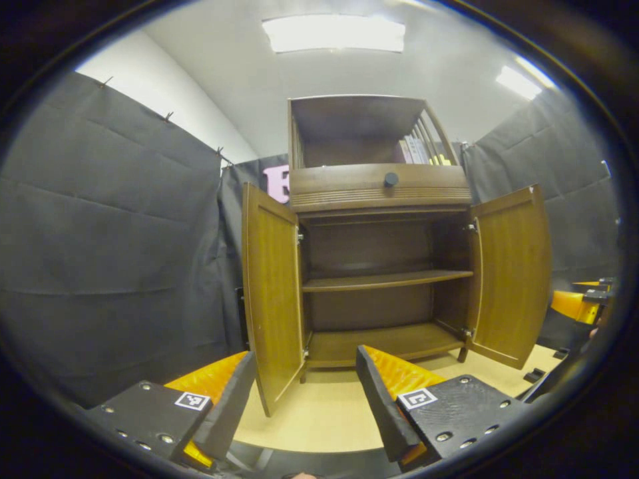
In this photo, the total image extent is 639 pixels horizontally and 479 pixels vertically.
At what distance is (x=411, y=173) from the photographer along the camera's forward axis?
1.927ft

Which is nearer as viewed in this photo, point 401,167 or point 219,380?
point 219,380

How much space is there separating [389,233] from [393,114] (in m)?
0.633

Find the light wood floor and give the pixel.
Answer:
(325, 418)

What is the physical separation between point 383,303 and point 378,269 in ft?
0.597

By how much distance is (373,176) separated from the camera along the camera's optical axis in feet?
1.965

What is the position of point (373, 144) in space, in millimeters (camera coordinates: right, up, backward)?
(282, 535, -947)

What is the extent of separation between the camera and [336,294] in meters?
0.891

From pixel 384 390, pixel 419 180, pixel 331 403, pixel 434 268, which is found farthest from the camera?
pixel 434 268

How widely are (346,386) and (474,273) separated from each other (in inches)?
23.80

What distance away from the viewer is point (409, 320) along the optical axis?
0.867m

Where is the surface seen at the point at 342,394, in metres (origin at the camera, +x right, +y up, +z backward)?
(0.083, -0.510, -0.461)

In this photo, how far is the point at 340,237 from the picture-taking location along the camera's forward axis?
0.900 metres

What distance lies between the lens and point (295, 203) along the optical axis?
0.607m

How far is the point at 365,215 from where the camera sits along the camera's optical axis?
608mm

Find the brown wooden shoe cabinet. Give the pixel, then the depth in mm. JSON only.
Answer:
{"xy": [382, 193], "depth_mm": 584}

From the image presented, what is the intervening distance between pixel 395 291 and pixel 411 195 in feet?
1.694

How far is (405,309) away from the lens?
874 millimetres

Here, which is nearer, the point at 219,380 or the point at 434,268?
the point at 219,380
